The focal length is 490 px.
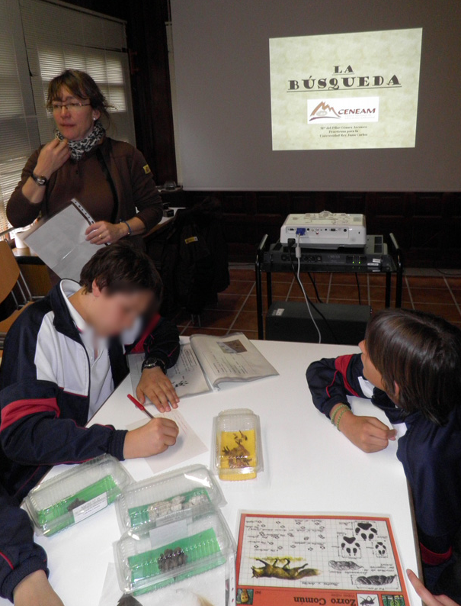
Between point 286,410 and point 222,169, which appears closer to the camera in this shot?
point 286,410

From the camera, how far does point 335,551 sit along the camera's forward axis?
0.79 metres

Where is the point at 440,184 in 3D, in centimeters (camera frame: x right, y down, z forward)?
(137, -77, 318)

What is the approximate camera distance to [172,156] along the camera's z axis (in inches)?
191

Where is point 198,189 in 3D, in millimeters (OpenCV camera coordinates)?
(-231, -816, 3517)

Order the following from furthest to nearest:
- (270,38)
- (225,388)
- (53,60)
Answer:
(53,60) → (270,38) → (225,388)

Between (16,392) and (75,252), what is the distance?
835 mm

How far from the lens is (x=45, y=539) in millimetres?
848

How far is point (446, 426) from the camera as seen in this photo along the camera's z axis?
97 centimetres

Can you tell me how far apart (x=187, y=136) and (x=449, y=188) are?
178 cm

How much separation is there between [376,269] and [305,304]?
0.43m

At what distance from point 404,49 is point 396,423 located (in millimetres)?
2567

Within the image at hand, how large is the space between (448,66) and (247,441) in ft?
9.13

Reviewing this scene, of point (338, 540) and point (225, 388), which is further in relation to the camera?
point (225, 388)

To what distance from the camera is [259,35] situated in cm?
301

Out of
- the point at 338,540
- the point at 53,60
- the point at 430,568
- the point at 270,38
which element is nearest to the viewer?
the point at 338,540

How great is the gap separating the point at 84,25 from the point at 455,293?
3562 mm

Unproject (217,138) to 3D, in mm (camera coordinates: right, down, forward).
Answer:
(-89, -1126, 3342)

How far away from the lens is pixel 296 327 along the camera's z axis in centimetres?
240

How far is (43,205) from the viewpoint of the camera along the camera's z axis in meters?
1.85

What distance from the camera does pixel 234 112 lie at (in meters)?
3.25

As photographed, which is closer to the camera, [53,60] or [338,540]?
[338,540]

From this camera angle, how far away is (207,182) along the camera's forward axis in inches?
138
